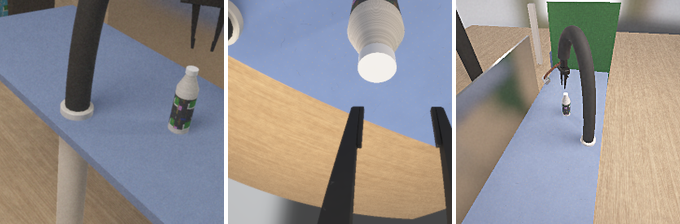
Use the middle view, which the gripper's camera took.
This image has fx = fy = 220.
Could you figure out which of the bottle at (376,27) and point (401,60) is farther away? Tell me briefly. Answer: Farther: point (401,60)
I'd like to know which is nearer the camera: point (411,18) or point (435,155). Tell me briefly. Answer: Closer: point (411,18)
What's the camera depth reading for point (292,95)? Tell me briefly. Answer: Depth: 66.8 inches.
How far is point (435,155) to the bottle at (376,27)? Tell me briefly. Answer: Around 96.4 inches, point to point.
How far is point (390,0) from point (401,60)? Tell me briefly. Answer: That's roughly 7.4 inches.
